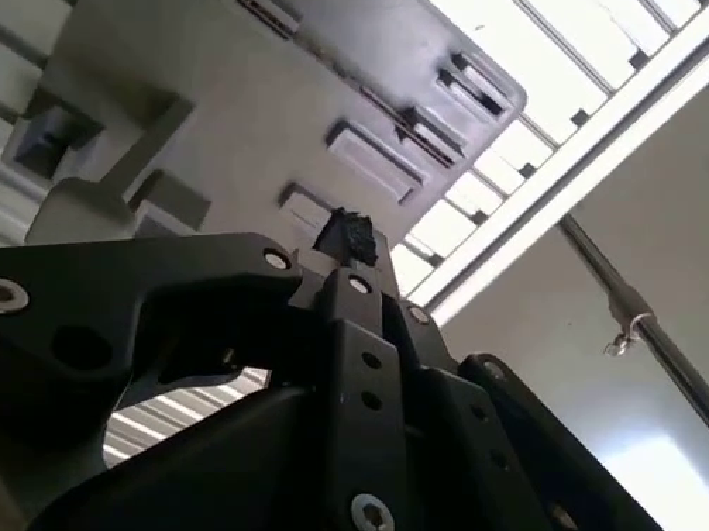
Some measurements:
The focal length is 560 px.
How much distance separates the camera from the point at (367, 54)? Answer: about 28.9 cm
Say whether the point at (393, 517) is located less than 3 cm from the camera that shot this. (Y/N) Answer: N
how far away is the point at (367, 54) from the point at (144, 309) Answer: about 24.0 cm
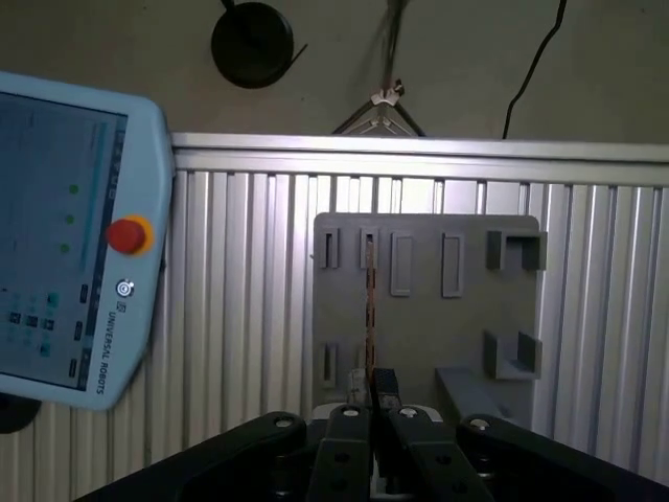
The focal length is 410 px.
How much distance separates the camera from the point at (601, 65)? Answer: about 116.1 cm
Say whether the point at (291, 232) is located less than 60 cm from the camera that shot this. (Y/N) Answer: Y
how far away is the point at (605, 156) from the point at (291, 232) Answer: about 30.0 cm
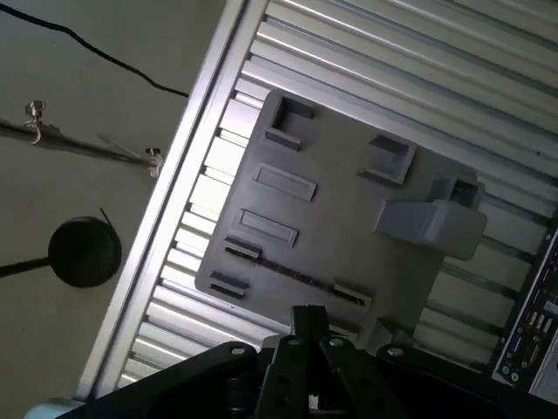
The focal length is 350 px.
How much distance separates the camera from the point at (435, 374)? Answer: about 10.1 cm
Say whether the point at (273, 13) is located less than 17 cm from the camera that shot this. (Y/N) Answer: N
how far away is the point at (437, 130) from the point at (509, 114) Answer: about 7.3 cm
